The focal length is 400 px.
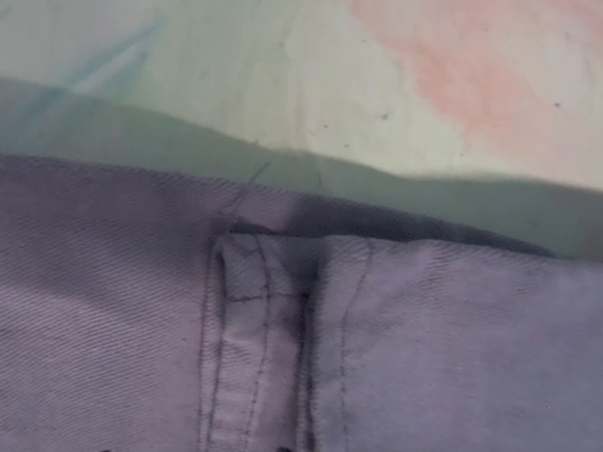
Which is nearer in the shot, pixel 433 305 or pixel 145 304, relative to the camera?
pixel 145 304

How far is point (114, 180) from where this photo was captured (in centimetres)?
11.2

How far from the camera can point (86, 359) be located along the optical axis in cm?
12.0

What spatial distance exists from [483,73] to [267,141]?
7.4 cm

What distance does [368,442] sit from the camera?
0.147 metres

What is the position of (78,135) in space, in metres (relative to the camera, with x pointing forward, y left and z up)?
(0.108, 0.068, 0.026)

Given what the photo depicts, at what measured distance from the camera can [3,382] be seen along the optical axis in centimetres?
11.1

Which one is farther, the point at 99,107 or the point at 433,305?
the point at 433,305

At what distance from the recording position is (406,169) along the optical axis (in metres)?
0.148

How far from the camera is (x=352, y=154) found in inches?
5.52

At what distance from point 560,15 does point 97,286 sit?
0.170 m

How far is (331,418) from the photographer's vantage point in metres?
0.140

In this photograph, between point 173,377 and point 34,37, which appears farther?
point 173,377

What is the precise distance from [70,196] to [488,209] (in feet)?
0.469

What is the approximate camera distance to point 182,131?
0.390ft

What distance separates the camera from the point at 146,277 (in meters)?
0.119

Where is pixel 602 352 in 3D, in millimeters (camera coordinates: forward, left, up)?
(171, -100, -41)

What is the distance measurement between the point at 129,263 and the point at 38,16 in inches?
2.86

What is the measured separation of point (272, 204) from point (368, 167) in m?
0.035

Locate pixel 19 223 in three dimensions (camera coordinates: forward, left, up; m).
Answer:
(0.103, 0.085, 0.001)

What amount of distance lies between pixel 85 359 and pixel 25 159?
0.065m
